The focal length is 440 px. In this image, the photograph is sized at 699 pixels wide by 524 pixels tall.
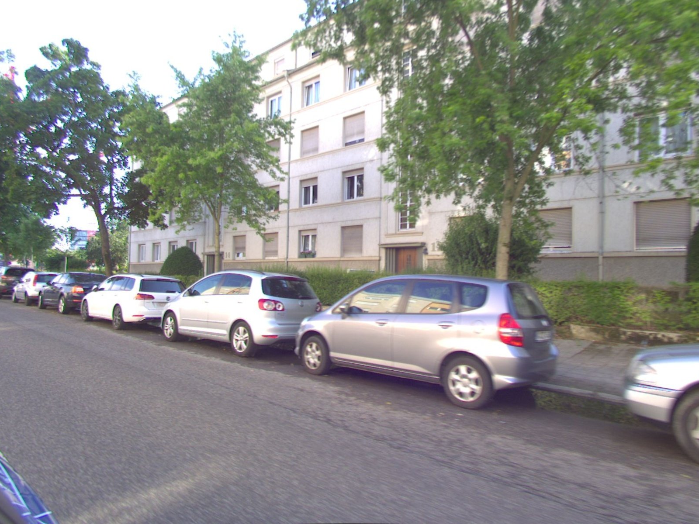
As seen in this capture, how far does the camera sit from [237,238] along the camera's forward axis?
31355 millimetres

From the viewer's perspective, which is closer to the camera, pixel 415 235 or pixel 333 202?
pixel 415 235

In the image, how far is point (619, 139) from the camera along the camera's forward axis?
26.7 feet

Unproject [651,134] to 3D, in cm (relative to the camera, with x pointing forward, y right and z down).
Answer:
(758, 529, -216)

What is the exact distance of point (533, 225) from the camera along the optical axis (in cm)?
1158

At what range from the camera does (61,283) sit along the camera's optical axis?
15.4m

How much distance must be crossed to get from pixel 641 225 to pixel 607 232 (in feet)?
3.40

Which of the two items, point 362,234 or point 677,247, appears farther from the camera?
point 362,234

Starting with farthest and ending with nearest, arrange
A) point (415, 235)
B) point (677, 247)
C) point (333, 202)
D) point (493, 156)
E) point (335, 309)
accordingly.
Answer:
1. point (333, 202)
2. point (415, 235)
3. point (677, 247)
4. point (493, 156)
5. point (335, 309)

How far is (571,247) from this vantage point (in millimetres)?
16475

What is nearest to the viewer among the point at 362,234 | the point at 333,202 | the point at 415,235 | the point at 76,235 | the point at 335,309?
the point at 335,309

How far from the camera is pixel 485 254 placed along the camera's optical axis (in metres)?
13.1

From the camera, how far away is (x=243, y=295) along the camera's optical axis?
7.94m

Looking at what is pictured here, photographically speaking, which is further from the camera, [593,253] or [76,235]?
[76,235]

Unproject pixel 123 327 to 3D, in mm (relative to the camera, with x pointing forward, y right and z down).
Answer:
(10983, -5669, 1606)

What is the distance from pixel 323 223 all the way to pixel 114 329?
15546 millimetres

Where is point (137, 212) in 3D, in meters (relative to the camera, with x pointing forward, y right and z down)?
(30.20, -14.61, -3.31)

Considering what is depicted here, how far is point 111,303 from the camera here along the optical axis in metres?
11.7

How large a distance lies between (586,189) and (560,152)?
17.4 feet

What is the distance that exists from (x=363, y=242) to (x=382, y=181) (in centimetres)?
324

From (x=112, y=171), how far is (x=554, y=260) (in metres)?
23.6

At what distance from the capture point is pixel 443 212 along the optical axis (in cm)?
1998

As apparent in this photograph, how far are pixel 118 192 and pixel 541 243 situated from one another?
847 inches
